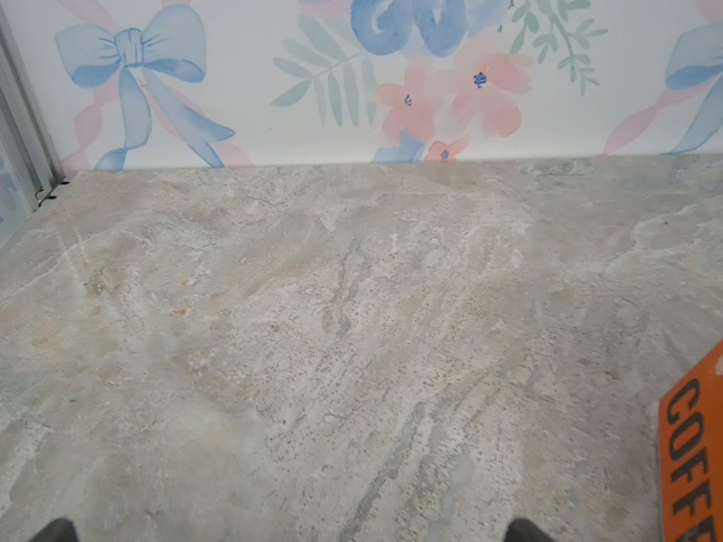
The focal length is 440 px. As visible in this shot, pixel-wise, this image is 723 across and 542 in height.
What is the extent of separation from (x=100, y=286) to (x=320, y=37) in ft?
0.943

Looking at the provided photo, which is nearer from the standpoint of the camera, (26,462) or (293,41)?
(26,462)

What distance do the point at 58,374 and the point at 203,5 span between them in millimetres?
324

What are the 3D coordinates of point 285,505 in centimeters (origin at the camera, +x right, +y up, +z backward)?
(-3.4, -9.6, -18.6)

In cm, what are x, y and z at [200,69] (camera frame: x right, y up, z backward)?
(-15.8, 18.3, -41.6)

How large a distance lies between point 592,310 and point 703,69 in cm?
31.8

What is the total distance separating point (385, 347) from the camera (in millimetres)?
262

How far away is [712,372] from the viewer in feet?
0.665

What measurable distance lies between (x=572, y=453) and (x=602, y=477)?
0.044ft

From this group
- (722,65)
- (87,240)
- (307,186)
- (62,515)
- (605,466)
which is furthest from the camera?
(722,65)

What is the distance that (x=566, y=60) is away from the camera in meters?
0.454

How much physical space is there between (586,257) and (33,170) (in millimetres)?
517

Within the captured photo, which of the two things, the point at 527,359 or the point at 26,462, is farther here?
the point at 527,359

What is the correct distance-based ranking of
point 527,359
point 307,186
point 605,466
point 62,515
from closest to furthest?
point 62,515 < point 605,466 < point 527,359 < point 307,186

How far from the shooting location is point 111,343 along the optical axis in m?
0.249

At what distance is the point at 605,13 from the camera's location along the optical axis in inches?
17.17

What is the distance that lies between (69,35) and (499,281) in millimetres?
430

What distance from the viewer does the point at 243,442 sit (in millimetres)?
208

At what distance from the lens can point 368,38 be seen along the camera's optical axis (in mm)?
422

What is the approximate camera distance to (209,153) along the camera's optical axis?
1.512 ft

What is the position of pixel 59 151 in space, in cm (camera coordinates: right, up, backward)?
(-33.0, 12.2, -44.0)

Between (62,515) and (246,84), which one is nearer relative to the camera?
(62,515)

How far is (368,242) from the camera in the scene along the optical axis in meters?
0.342
